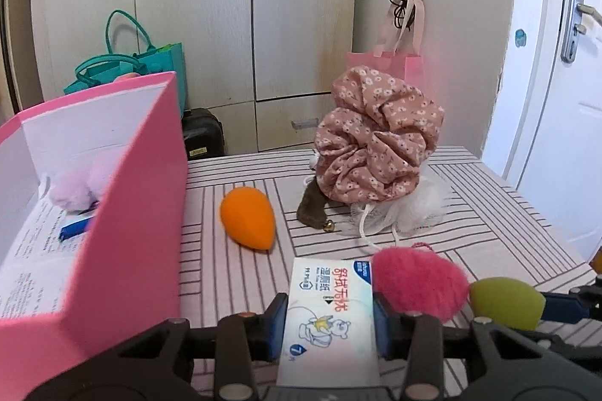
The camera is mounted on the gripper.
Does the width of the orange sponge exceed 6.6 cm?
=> No.
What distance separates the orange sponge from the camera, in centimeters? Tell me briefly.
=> About 21.9 cm.
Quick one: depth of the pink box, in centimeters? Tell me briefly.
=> I'd estimate 9.8 cm.
